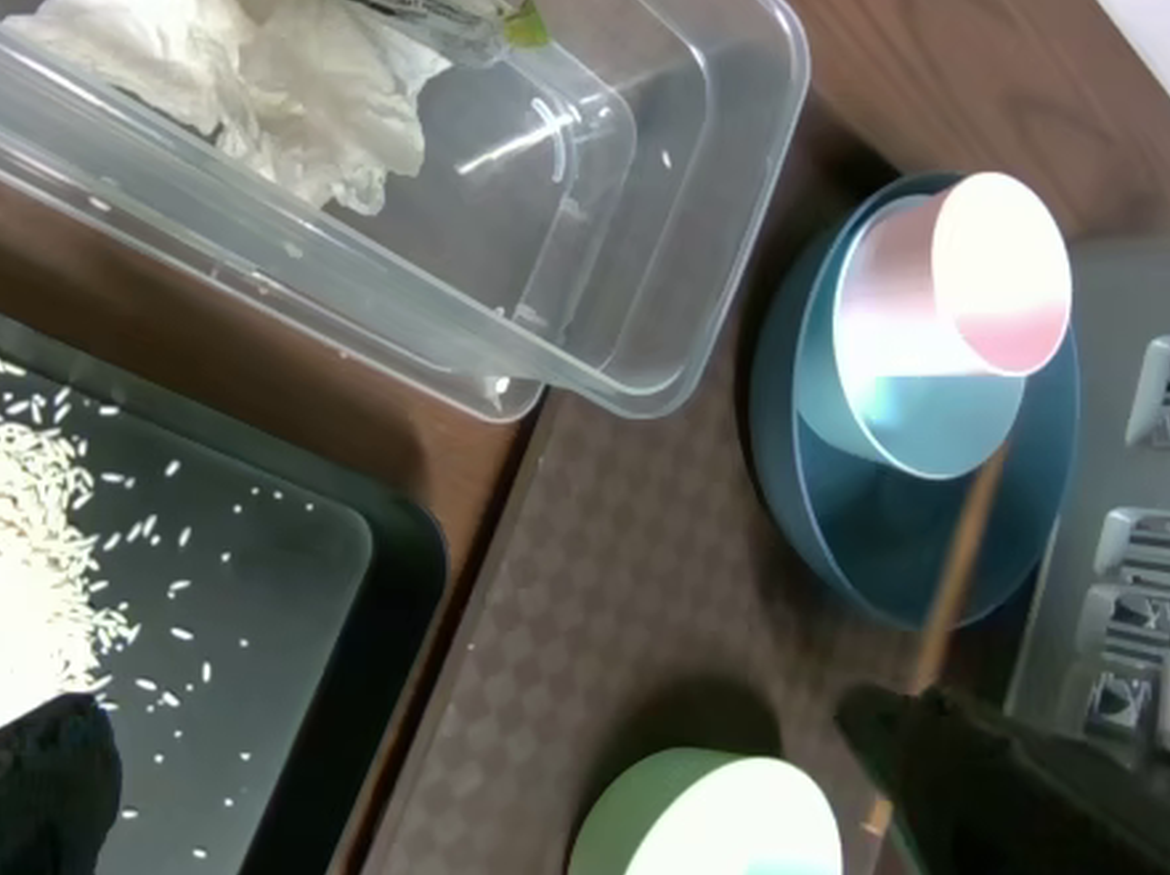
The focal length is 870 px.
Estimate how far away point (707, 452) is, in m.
0.373
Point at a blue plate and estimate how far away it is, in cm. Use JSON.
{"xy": [868, 518], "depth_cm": 40.7}
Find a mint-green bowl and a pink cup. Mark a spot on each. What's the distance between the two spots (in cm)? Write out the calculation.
Mint-green bowl: at (709, 828), depth ≈ 37.3 cm
Pink cup: at (956, 279), depth ≈ 32.7 cm
Gap across the image ≈ 24.5 cm
Depth gap = 37.3 - 32.7 = 4.6 cm
Straight-line distance = √(gap across the image² + depth gap²) = √(24.5² + 4.6²) = 24.9 cm
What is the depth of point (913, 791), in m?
0.093
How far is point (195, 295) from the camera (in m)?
0.270
